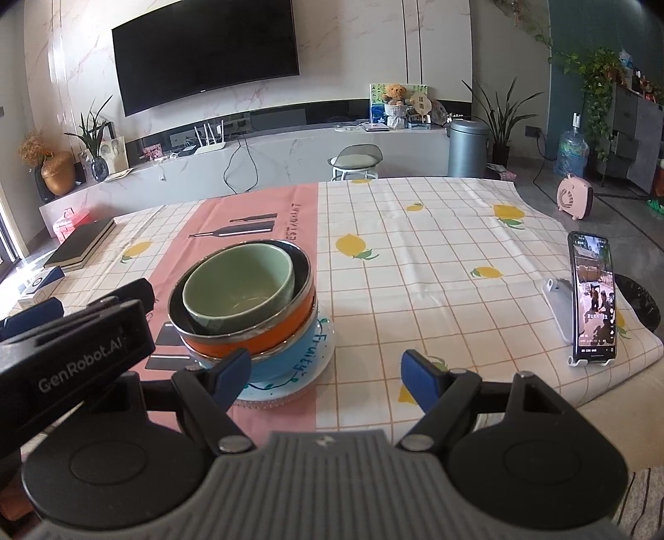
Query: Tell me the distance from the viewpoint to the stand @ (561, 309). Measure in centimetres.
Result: About 32.3 cm
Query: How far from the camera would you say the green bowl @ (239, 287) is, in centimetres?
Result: About 28.7 cm
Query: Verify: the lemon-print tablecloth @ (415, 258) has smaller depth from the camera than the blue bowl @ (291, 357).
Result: No
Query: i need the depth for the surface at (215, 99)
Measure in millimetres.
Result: About 1659 mm
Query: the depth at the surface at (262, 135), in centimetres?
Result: About 177.9 cm
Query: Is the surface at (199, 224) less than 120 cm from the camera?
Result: Yes
